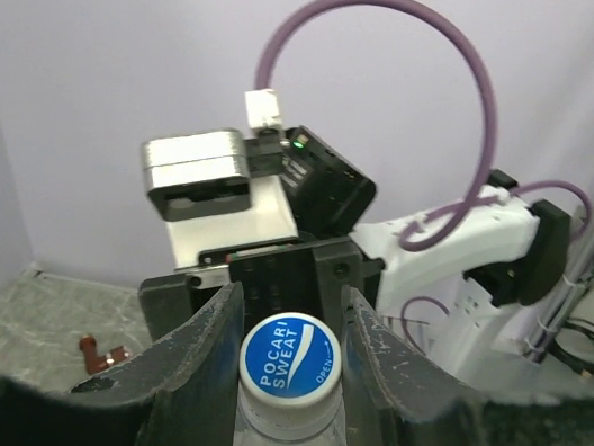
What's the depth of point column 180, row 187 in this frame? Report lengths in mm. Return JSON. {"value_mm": 196}
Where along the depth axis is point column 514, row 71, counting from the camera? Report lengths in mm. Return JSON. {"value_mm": 690}
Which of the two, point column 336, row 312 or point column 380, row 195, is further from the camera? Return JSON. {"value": "point column 380, row 195"}
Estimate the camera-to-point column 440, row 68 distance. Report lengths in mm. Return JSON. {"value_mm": 696}
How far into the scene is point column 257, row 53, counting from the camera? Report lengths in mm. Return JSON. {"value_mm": 721}
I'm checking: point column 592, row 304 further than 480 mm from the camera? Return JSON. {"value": true}
